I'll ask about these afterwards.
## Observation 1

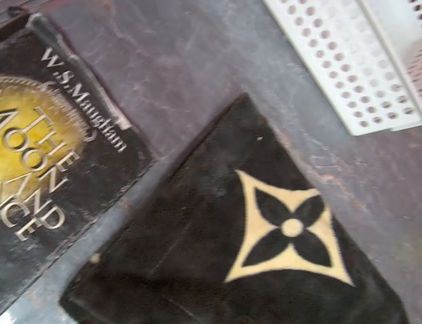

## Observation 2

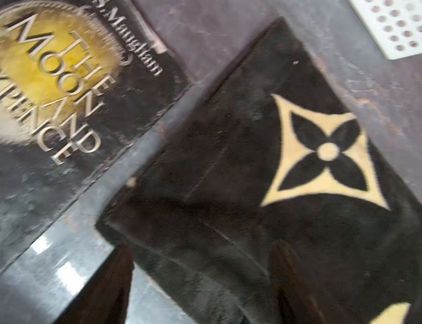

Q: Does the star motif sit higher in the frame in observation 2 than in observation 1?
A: yes
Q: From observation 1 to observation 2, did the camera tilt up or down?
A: down
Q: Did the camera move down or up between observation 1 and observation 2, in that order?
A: down
